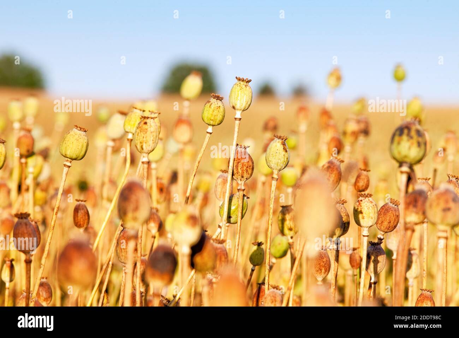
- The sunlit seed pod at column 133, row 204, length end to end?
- 4.4 centimetres.
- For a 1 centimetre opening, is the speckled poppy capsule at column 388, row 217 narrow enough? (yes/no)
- No.
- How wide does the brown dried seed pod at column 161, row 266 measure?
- 2.6 centimetres.
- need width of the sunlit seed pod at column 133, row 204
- 2.9 centimetres.
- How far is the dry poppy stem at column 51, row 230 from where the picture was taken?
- 73.6 centimetres.
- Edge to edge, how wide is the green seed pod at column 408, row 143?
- 3.8 centimetres.
